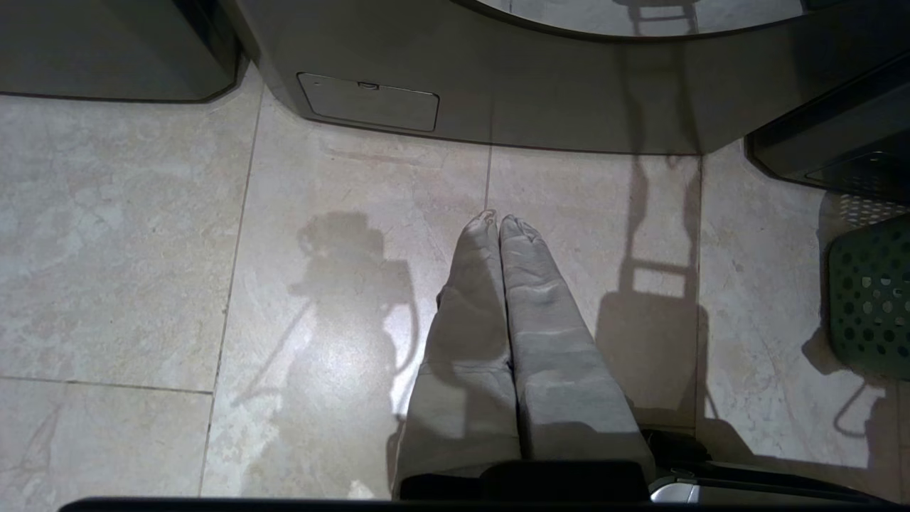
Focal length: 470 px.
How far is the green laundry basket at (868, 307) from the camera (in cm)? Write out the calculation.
Physical size ≈ 20.1 cm
Edges: (868, 226), (868, 370)
Apparent size = 370 - 226 = 144 px
Depth = focal length * physical size / apparent size = 470 * 20.1 / 144 = 65.6 cm
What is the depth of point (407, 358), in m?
0.64
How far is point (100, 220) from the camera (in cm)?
61.7
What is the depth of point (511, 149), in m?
0.69
